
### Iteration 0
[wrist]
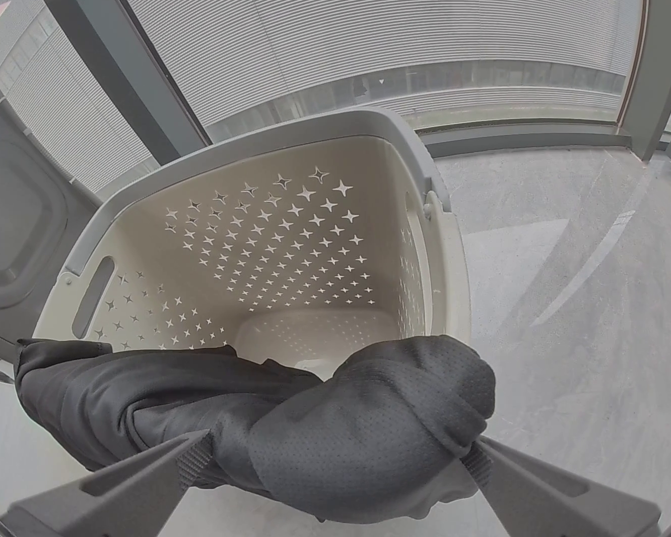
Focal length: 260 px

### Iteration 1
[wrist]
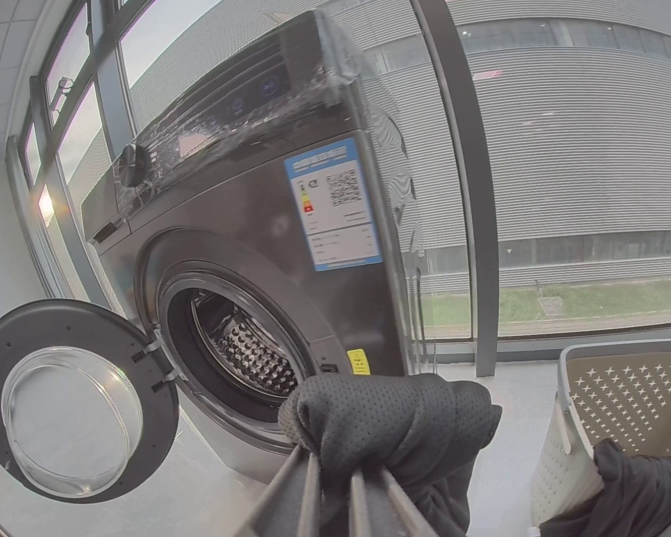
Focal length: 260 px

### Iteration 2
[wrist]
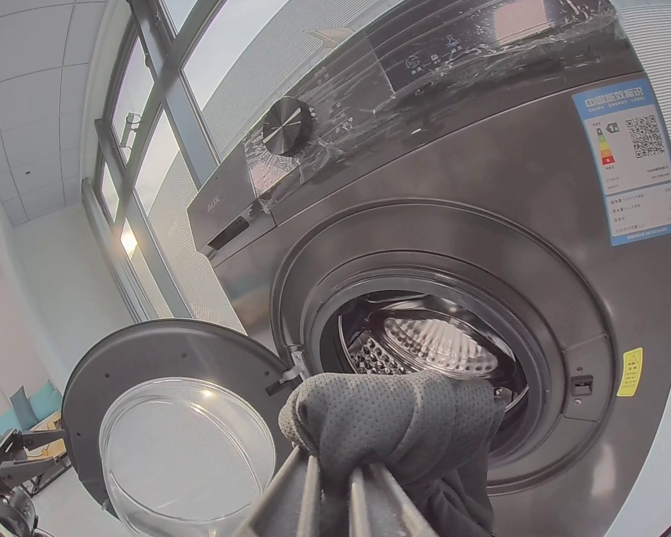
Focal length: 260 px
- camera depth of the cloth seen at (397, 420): 2.7 in
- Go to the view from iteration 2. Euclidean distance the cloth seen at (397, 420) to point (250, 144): 12.9 in
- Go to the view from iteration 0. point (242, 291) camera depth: 17.9 in
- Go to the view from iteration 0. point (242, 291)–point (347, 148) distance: 12.5 in
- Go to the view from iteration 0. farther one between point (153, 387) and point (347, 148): Point (347, 148)
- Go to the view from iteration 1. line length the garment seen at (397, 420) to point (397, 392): 0.4 in
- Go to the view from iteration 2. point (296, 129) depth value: 9.3 in
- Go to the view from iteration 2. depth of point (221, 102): 47.7 in
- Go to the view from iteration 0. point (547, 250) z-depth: 18.7 in
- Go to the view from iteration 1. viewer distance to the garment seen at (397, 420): 2.7 in
